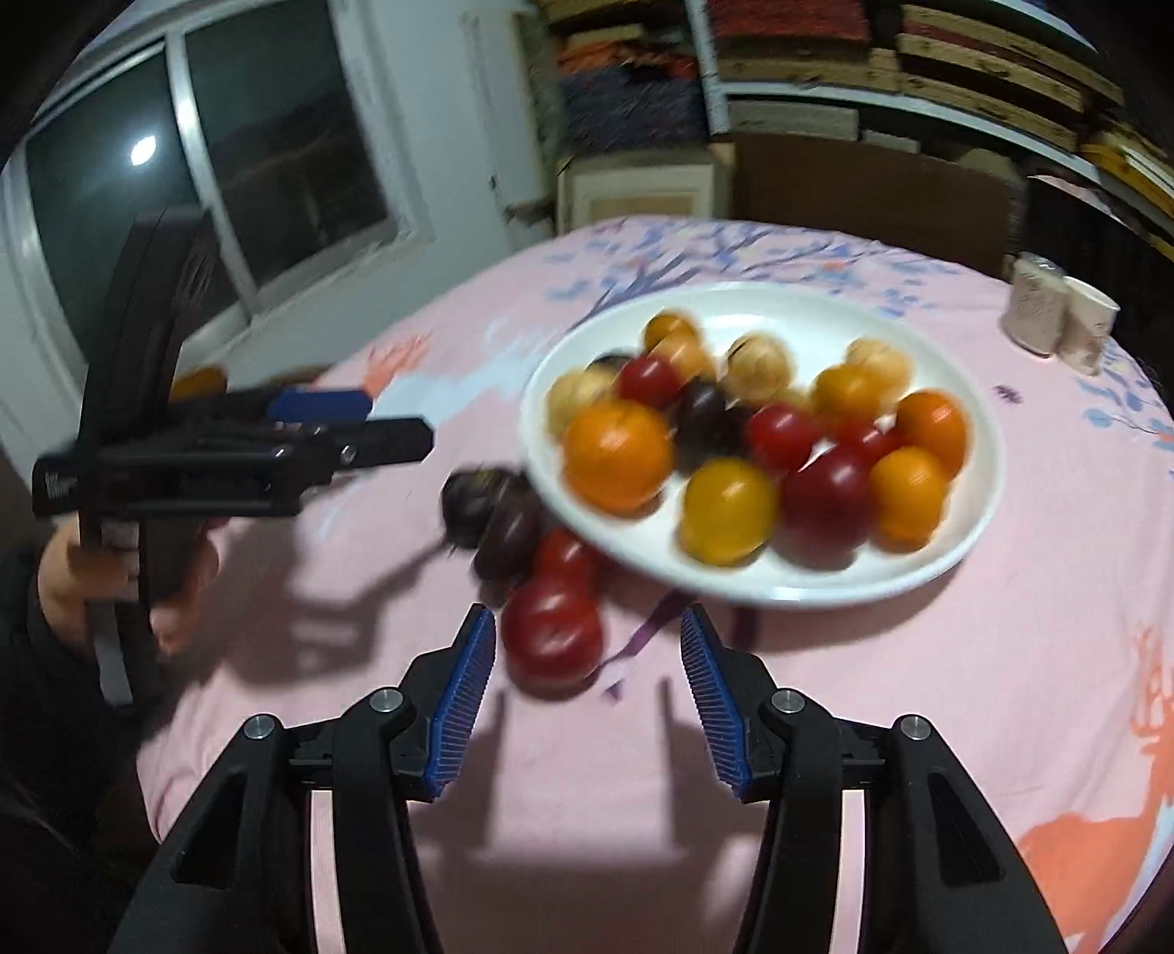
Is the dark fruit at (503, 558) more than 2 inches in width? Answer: No
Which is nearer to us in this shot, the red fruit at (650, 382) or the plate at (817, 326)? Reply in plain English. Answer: The red fruit at (650, 382) and the plate at (817, 326) differ in depth, and the closer of them is the red fruit.
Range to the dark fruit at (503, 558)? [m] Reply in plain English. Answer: The distance from the camera to the dark fruit at (503, 558) is 0.168 metres.
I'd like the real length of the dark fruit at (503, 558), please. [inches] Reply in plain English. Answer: The overall length of the dark fruit at (503, 558) works out to 1.6 inches.
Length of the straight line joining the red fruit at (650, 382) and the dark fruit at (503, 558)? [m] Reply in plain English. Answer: The distance from the red fruit at (650, 382) to the dark fruit at (503, 558) is 0.098 metres.
